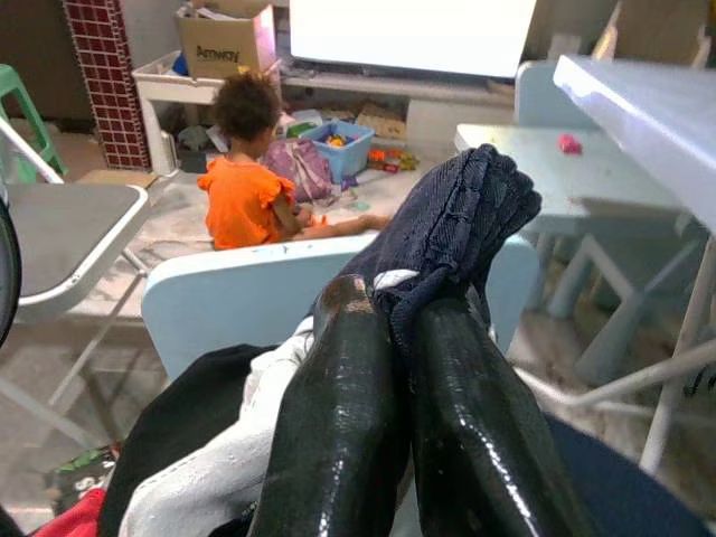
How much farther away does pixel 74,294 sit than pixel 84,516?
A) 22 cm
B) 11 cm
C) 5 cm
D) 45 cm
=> D)
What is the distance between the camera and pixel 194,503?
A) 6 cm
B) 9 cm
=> B)
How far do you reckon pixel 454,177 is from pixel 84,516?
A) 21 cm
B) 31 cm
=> B)
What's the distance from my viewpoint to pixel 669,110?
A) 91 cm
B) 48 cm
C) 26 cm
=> B)
